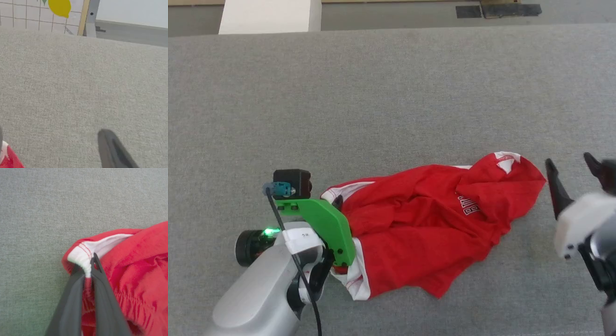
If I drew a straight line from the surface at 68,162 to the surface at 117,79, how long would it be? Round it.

0.14 meters.

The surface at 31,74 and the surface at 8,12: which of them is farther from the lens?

The surface at 8,12.

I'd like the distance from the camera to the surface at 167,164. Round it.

0.24 meters.

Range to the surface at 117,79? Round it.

0.32 meters.

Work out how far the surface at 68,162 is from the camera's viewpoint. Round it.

0.21 meters.

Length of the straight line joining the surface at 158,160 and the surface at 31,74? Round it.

0.17 meters.

